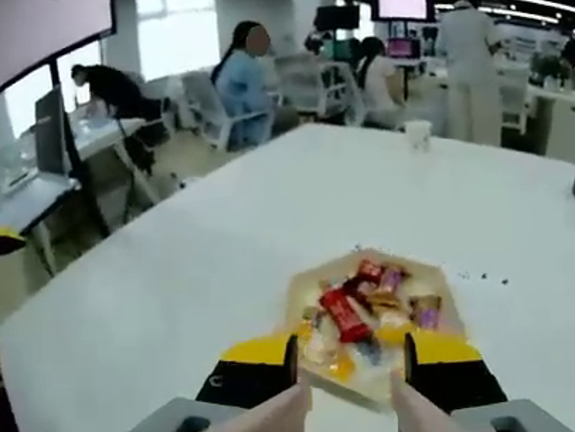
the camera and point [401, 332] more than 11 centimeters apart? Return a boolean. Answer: true
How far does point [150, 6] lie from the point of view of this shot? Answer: Maybe 364 centimeters.
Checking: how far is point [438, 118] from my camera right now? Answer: 223 centimeters.
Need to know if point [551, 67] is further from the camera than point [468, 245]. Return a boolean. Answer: true
